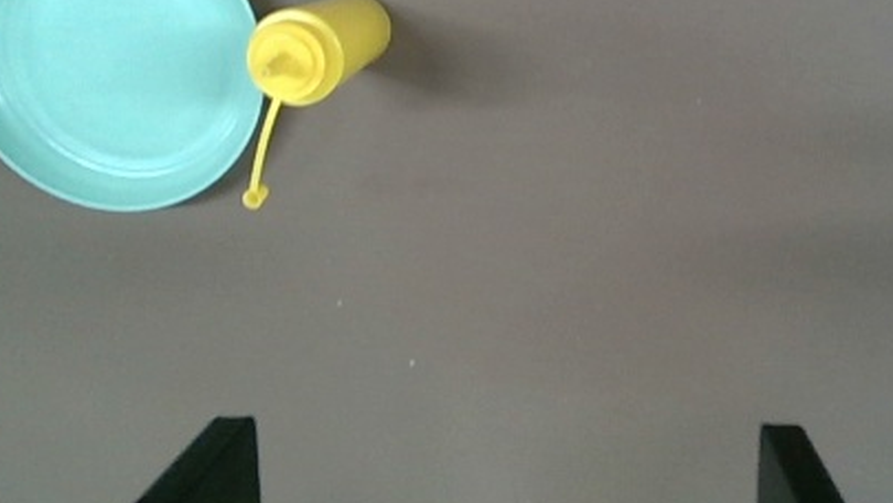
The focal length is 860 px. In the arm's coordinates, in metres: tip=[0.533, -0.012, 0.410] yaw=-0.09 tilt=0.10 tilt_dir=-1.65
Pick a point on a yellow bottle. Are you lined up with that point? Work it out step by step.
Yellow bottle: at (309, 49)
Where the gripper would land: (548, 90)
Offset right in the image ≈ -0.111 m
Offset up in the image ≈ 0.046 m
Image right, in the arm's axes = (cos(yaw), sin(yaw)) = (cos(-0.09), sin(-0.09)) = (0.996, -0.090)
Image up, in the arm's axes = (-sin(yaw), cos(yaw)) = (0.090, 0.996)
Move = offset right × image right + offset up × image up = -0.111 × (0.996, -0.090) + 0.046 × (0.090, 0.996) = (-0.106, 0.056) m
Goal = tip + move = (0.533, -0.012) + (-0.106, 0.056) = (0.427, 0.044) m
Length of the move = √((-0.106)² + 0.056²) = 0.120 m
Lined up (within 0.02 m)? 0.120 ≥ 0.02, so no
